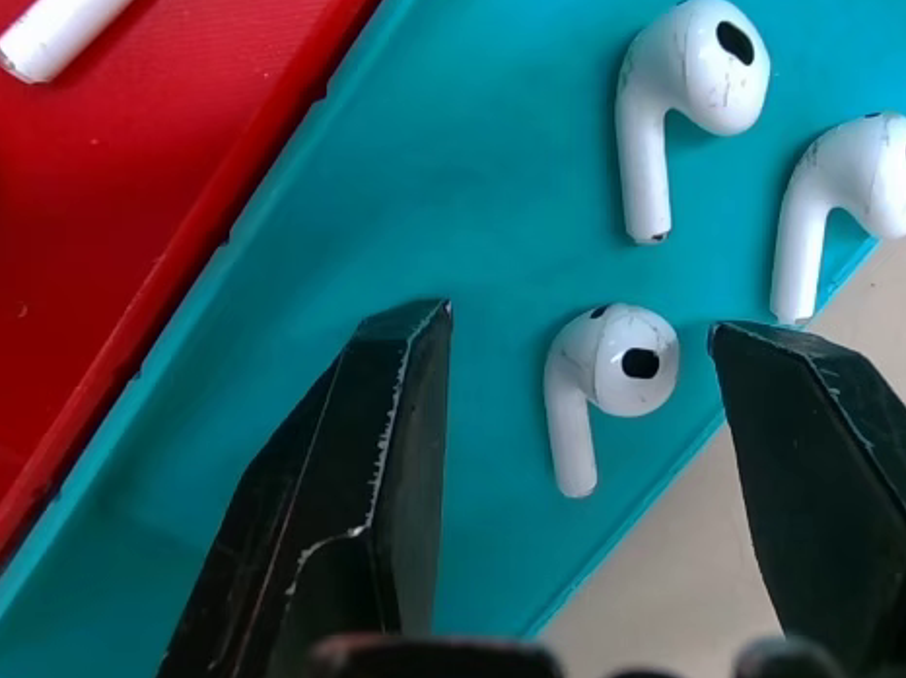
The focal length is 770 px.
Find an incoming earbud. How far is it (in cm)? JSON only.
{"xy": [615, 356], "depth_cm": 10.7}
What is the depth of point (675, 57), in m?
0.096
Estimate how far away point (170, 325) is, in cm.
8.5
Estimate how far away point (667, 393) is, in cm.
11.3
